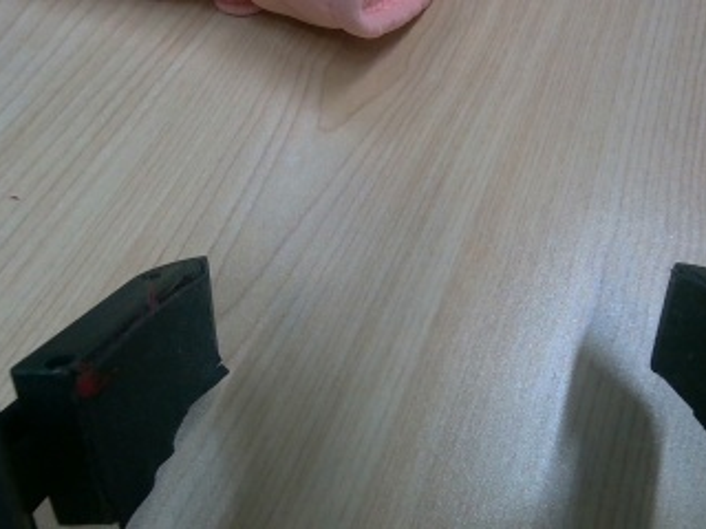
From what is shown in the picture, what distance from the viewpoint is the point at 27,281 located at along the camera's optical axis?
120 mm

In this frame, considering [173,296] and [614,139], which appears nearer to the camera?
[173,296]

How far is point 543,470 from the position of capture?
9.2 cm

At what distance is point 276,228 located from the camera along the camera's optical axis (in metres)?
0.122

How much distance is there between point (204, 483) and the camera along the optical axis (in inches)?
3.78

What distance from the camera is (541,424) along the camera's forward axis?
0.096 meters

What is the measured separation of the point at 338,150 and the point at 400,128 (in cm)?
1.9

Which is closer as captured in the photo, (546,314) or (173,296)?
(173,296)

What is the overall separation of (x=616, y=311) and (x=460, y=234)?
4.0cm

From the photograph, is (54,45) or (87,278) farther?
(54,45)

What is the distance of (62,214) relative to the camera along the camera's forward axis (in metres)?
0.128

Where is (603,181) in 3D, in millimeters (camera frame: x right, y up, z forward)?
(66, 22, 121)

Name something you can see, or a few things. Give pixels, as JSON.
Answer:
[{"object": "pink scrap", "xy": [349, 9]}]

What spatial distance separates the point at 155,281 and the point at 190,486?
44 millimetres

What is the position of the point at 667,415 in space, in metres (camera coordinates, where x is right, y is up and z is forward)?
(0.066, -0.032, 0.094)

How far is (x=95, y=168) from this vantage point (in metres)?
0.134

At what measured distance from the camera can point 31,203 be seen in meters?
0.130

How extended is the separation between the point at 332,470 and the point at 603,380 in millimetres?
60
